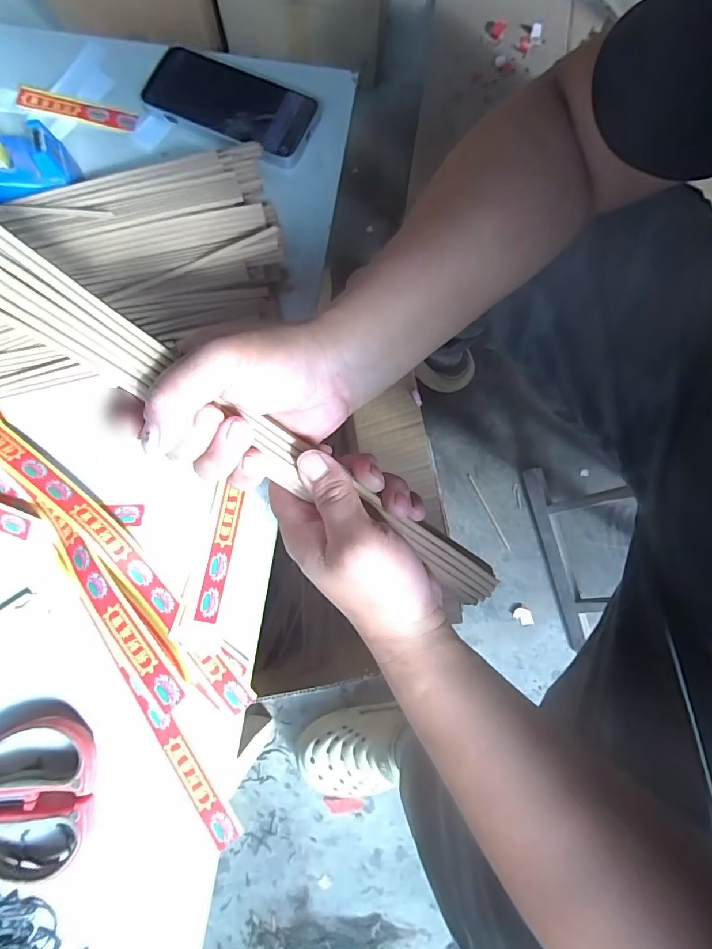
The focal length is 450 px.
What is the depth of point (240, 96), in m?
0.414
